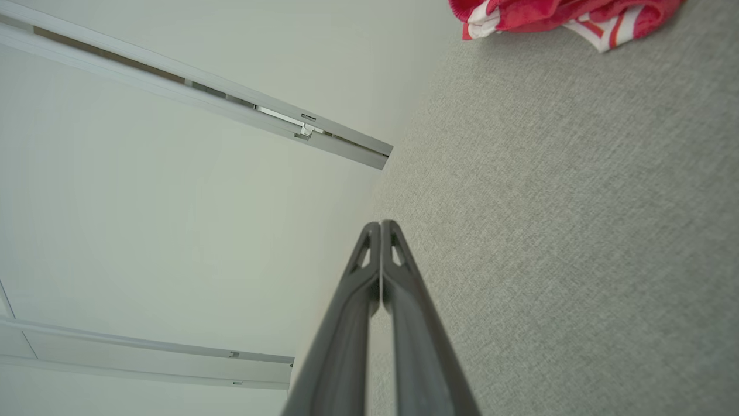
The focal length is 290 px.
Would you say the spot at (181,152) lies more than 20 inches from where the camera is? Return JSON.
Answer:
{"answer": true}
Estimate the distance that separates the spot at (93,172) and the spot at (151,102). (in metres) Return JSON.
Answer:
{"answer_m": 0.260}
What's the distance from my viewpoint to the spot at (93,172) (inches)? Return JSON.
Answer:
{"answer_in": 27.6}
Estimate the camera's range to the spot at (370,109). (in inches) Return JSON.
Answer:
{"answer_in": 27.5}
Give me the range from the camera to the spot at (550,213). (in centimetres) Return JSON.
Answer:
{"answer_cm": 15.9}
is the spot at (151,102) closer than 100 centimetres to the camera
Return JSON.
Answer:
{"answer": true}
